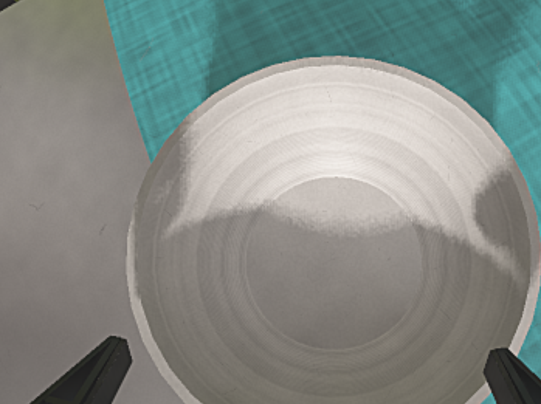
Quick one: depth of the spot at pixel (25, 375)? Answer: Approx. 14.0 centimetres.
How far away does the bowl at (332, 259) sit from the point where this was shot? Answer: Approx. 13.0 centimetres.
I want to know how far the spot at pixel (151, 350) is from the camera. Answer: Approx. 10.0 centimetres.
For this image, determine the depth of the spot at pixel (237, 166). Answer: Approx. 12.9 centimetres.
depth of the spot at pixel (303, 280) Answer: Approx. 13.0 centimetres.
Camera-to-spot at pixel (374, 350) range? Answer: Approx. 12.0 centimetres.
